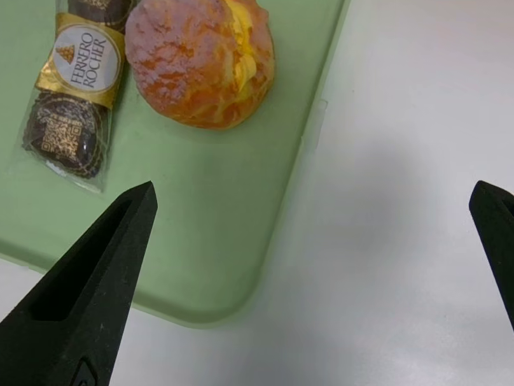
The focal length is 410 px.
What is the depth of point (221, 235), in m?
0.232
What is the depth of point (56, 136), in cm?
21.9
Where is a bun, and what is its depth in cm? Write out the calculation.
Location: (200, 51)
Edge pixels: (126, 55), (275, 55)
Apparent size = 275 - 126 = 149 px
True size: about 7.3 cm
Distance = focal length * true size / apparent size = 410 * 7.3 / 149 = 20.1 cm
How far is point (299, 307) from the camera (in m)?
0.223
